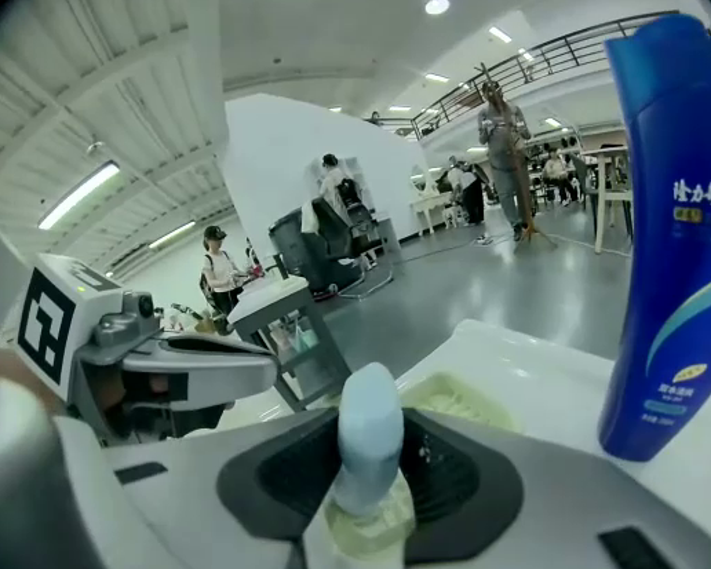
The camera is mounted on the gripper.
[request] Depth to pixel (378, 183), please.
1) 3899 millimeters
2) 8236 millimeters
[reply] 1) 3899 millimeters
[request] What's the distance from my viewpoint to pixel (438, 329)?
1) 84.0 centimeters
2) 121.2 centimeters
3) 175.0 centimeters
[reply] 2) 121.2 centimeters
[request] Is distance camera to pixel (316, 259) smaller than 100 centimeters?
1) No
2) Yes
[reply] 1) No
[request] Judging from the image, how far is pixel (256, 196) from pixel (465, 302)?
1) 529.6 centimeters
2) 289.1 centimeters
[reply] 2) 289.1 centimeters
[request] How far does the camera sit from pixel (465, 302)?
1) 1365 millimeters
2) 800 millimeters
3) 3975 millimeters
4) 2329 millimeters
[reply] 1) 1365 millimeters
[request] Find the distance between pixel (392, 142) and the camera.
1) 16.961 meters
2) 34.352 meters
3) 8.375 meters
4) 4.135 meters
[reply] 4) 4.135 meters
